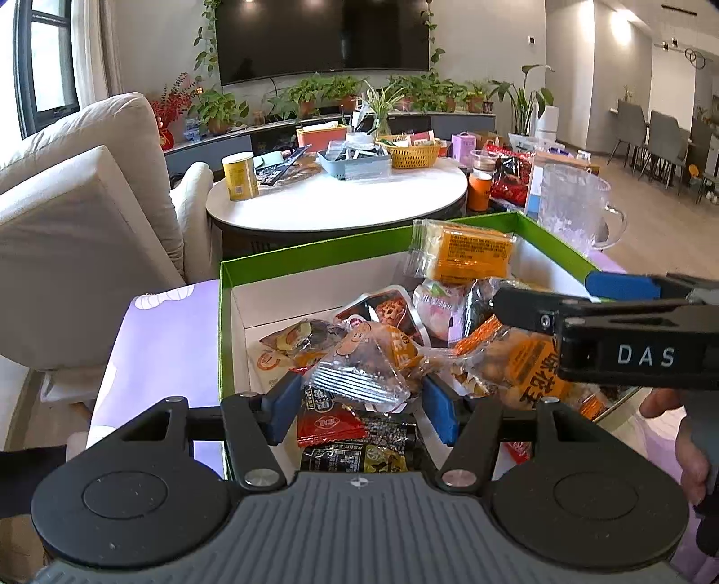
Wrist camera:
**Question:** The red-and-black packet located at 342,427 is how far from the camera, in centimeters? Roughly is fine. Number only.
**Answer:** 17

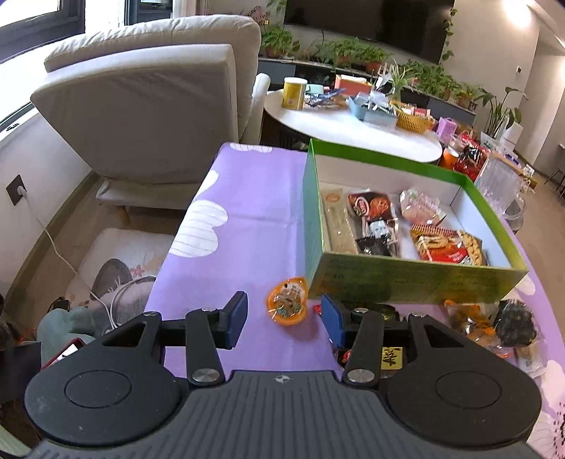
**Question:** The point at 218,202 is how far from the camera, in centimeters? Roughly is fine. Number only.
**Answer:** 33

